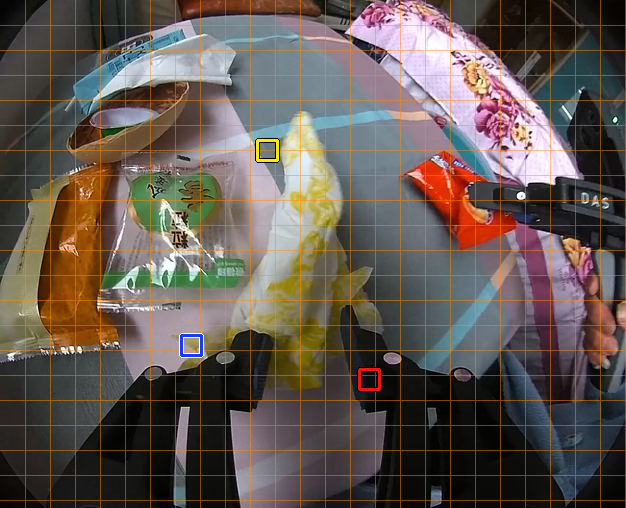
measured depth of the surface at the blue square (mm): 114
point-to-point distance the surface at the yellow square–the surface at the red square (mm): 165
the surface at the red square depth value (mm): 71
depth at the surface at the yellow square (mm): 170
